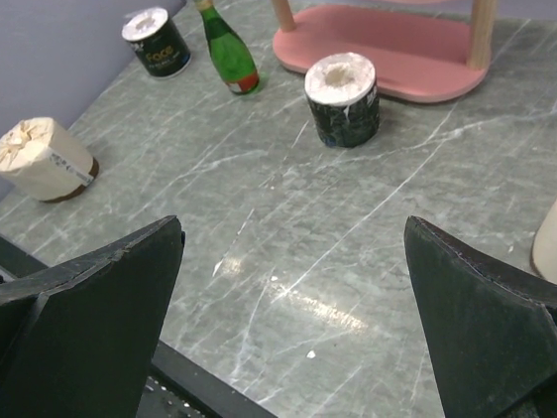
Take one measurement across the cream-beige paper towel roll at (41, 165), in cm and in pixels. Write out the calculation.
Real span ≈ 11.9 cm
Edges: (22, 189), (68, 133)
Span in the image = √((68 − 22)² + (189 − 133)²) = 72 px
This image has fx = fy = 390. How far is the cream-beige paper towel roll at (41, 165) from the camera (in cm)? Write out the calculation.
Depth = focal length × real span / span in the image = 390 × 11.9 / 72 = 64.5 cm
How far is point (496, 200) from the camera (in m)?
0.494
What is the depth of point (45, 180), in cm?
64.2
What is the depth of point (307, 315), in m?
0.474
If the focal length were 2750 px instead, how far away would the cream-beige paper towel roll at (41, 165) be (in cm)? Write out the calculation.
Depth = focal length × real span / span in the image = 2750 × 11.9 / 72 = 454.5 cm
